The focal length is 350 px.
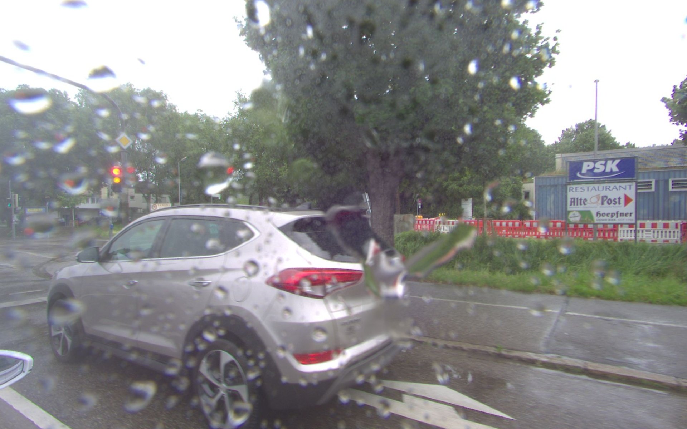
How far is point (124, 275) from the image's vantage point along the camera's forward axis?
126 inches

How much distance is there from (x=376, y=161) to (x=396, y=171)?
0.55m

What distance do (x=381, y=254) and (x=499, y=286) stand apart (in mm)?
5458

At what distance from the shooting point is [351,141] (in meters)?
8.26

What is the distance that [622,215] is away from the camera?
12.7 meters

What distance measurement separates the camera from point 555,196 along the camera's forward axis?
2679 cm

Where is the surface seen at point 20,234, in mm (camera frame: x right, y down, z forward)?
(-27032, 1108, 29361)

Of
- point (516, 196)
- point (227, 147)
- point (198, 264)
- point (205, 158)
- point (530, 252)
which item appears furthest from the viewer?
point (227, 147)

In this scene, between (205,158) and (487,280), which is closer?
(487,280)

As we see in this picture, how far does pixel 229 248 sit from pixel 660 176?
30663 mm

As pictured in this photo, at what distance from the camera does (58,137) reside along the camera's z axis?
120 ft

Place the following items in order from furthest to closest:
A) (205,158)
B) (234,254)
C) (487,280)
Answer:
(205,158)
(487,280)
(234,254)

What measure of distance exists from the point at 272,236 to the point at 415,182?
7.39 metres

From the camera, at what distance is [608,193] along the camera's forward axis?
42.5 feet

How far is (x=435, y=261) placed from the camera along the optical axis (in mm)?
14022

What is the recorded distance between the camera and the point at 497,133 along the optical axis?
758 cm

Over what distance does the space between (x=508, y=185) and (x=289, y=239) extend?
34058 mm

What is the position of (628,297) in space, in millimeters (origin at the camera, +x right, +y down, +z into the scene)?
(4923, 1272, 6087)

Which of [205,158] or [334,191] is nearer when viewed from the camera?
[205,158]

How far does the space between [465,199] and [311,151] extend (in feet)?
88.6

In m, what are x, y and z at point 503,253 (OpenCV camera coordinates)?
(5.95, 1.17, 13.07)

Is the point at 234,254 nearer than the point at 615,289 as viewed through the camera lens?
Yes

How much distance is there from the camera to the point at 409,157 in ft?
27.5
